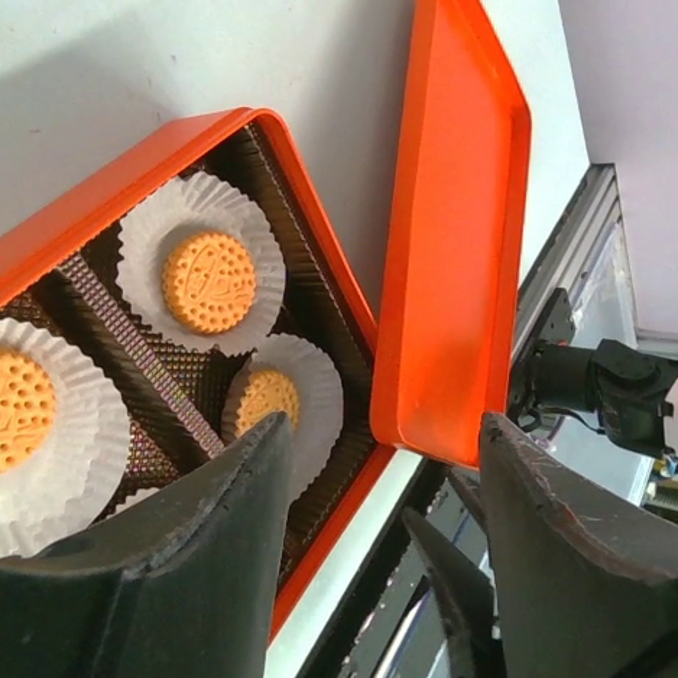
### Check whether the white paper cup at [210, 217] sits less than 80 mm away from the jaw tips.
no

